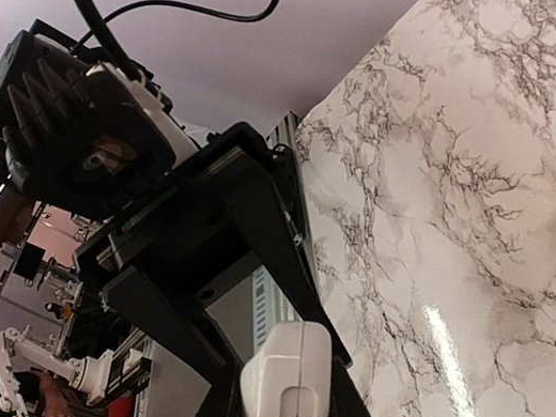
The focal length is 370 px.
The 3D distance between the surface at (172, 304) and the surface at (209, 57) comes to 58.3 centimeters.
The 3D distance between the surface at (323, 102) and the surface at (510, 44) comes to 35.2 centimeters.
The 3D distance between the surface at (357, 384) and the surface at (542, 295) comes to 17.6 centimeters.
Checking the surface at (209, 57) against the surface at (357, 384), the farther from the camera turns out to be the surface at (209, 57).
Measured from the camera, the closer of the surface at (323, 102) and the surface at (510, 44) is the surface at (510, 44).
